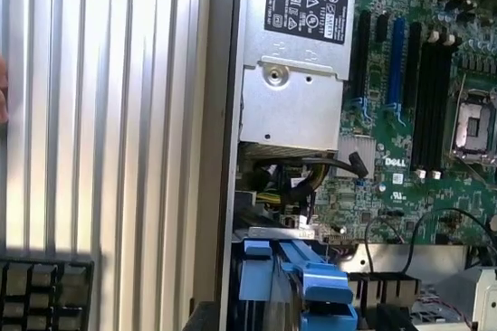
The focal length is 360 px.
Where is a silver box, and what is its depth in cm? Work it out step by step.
Position in the image: (295, 75)
Endpoints: (243, 63), (348, 71)
Size in the image = √((348 − 243)² + (71 − 63)²) = 105 px
Physical size ≈ 6.6 cm
Distance = focal length × physical size ÷ size in the image = 360 × 6.6 ÷ 105 = 22.6 cm
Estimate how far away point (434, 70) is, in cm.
40.0
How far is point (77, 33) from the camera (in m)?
0.331
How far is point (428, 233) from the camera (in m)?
0.426
